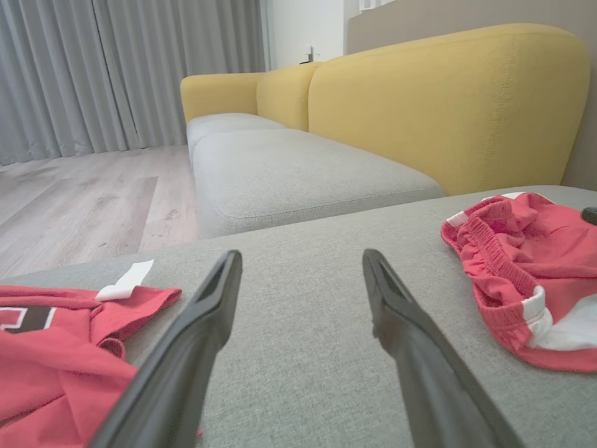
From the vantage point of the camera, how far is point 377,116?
1.026 metres

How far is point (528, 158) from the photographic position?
685mm

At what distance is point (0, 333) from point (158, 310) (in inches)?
4.14

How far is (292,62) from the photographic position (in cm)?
253.6

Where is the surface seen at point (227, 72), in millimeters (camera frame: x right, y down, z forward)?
(-751, -1606, 3271)

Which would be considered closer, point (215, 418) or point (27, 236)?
point (215, 418)

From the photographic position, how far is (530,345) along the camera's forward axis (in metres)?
0.200

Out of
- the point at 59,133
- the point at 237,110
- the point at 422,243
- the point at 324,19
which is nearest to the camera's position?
the point at 422,243

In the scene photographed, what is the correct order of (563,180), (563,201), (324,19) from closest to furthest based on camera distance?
(563,201) → (563,180) → (324,19)

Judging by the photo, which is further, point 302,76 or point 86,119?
point 86,119

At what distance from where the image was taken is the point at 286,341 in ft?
0.733

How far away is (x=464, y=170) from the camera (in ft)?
2.368

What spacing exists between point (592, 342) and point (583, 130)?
78.9 cm

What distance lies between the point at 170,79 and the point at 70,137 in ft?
3.742

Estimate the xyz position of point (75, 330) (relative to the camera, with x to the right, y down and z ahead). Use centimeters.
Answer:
(-15.5, 7.4, 20.6)

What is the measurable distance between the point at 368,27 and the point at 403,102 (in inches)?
34.67

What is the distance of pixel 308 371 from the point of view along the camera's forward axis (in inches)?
7.83

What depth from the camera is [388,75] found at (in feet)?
3.092

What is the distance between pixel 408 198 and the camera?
0.683 meters

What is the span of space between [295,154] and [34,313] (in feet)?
2.431

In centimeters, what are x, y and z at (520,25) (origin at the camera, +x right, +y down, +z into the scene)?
(47.4, -42.5, 63.5)

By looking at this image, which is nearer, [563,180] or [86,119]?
[563,180]

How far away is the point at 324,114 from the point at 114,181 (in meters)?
1.572
